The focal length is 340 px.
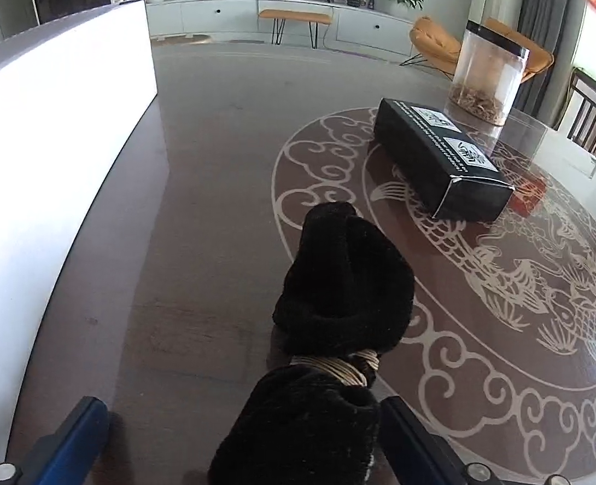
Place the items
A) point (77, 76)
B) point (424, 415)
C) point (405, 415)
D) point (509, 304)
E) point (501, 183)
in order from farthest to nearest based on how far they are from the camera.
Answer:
point (501, 183) → point (509, 304) → point (77, 76) → point (424, 415) → point (405, 415)

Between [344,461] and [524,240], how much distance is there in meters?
0.220

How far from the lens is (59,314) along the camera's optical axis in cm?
12.3

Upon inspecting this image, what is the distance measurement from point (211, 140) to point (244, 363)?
0.166 meters

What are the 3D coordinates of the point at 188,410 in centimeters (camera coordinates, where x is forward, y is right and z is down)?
(10.6, -3.8, 5.9)

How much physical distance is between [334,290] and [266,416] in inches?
1.65

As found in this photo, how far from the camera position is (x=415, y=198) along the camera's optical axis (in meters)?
0.211

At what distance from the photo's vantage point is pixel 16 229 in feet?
0.330

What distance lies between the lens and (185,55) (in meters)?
0.397

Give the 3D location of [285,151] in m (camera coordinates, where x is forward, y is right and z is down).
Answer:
(0.228, -0.007, -0.062)

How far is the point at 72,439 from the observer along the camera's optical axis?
0.217 ft

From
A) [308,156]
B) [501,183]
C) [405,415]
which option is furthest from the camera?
[308,156]

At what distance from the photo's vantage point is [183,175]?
0.199 m

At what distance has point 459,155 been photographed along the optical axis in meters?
0.193

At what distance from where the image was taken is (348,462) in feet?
0.201

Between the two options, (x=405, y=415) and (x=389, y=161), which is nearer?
(x=405, y=415)

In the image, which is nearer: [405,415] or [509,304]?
[405,415]

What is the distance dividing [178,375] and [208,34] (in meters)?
2.857

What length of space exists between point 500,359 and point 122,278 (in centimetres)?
18.6

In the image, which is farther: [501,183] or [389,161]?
[389,161]

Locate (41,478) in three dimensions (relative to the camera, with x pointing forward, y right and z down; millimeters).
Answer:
(47, -58, 52)

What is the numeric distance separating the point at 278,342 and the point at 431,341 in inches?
2.73

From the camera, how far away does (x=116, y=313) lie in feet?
0.422
